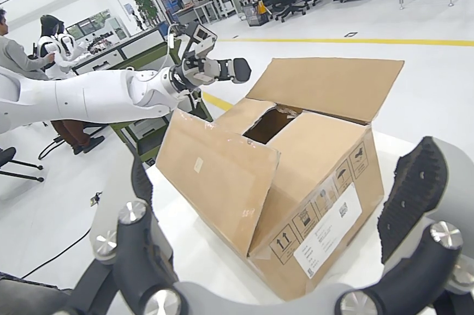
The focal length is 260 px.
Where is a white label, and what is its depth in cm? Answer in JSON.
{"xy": [327, 225], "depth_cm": 34.8}
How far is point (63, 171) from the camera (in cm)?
248.6
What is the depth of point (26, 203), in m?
2.17
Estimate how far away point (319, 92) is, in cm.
43.5
